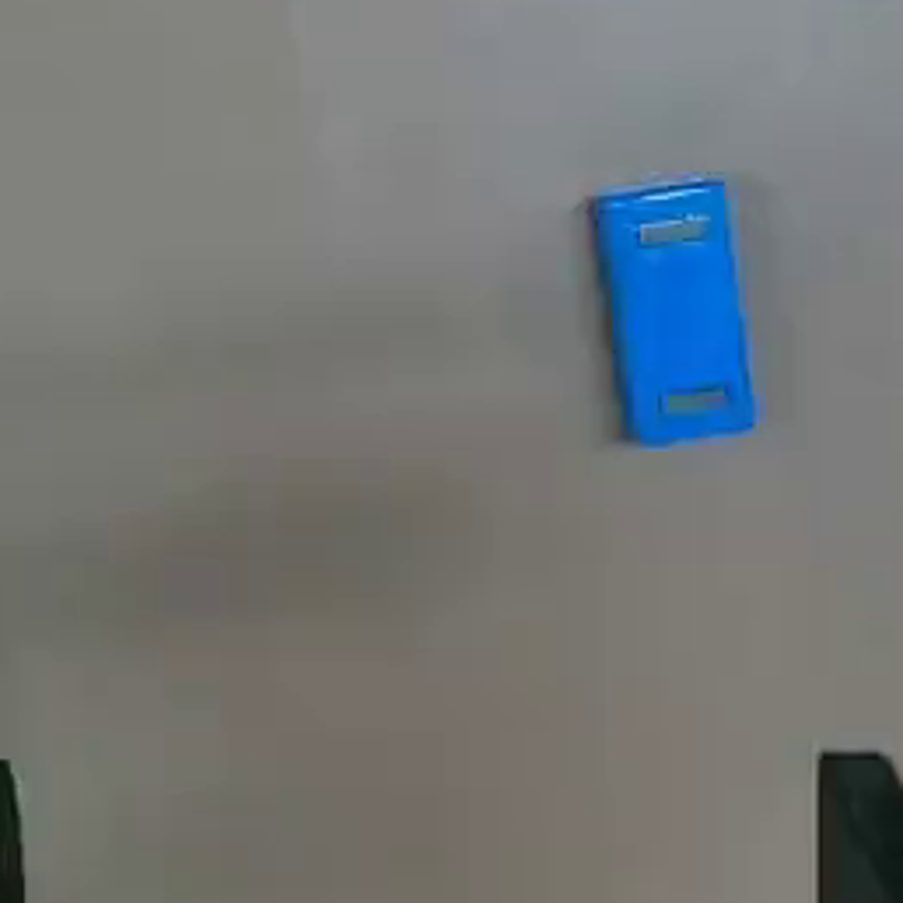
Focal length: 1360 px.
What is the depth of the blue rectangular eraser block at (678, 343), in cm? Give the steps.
Real size ~ 10.9 cm
Edge pixels: (656, 186), (692, 439)
Size in the image = sqrt((692 - 656)**2 + (439 - 186)**2) = 256 px
Depth = focal length * real size / size in the image = 1360 * 10.9 / 256 = 57.9 cm
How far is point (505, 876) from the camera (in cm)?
62.7
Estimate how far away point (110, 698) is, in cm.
61.6
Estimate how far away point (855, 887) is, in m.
0.122
